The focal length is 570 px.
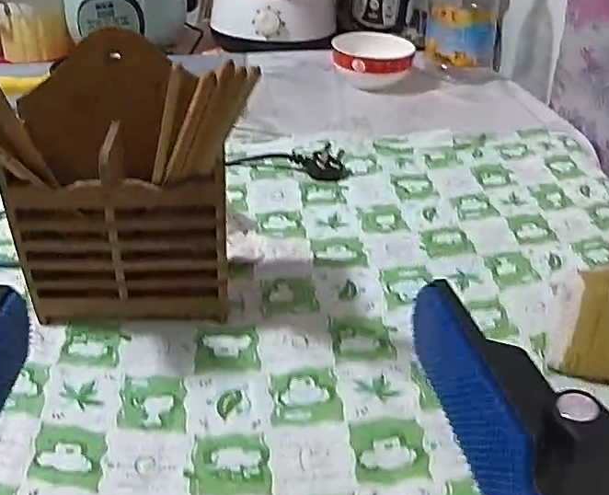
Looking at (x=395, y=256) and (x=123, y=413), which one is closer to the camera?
(x=123, y=413)

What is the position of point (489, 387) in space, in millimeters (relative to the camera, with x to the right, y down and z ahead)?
(32, 25, 91)

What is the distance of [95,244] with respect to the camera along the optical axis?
0.351 metres

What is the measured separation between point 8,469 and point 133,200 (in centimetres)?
18.6

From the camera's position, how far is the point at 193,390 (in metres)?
0.351

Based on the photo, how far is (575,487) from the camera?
0.067 m

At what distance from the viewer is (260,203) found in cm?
52.4

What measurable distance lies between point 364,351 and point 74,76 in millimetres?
269

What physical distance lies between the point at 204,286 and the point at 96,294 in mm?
77

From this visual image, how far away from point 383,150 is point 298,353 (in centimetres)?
30.5

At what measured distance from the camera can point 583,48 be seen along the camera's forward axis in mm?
675

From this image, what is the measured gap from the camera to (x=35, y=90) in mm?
339

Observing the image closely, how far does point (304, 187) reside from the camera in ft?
1.803

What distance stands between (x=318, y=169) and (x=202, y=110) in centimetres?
28.7

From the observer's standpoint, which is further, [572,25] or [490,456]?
[572,25]

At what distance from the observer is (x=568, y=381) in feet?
1.174

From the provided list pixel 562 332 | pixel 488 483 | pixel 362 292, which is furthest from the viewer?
pixel 362 292

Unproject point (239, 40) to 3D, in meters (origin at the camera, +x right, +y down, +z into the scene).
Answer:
(-0.105, -0.344, 0.894)

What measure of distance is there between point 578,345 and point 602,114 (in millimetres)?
469

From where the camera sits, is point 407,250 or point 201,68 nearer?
point 407,250

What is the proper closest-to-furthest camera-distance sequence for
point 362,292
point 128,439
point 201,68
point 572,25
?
1. point 128,439
2. point 362,292
3. point 572,25
4. point 201,68

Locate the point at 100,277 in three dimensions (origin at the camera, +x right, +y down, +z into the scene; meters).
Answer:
(-0.137, 0.023, 0.369)

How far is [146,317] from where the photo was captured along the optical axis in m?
0.399
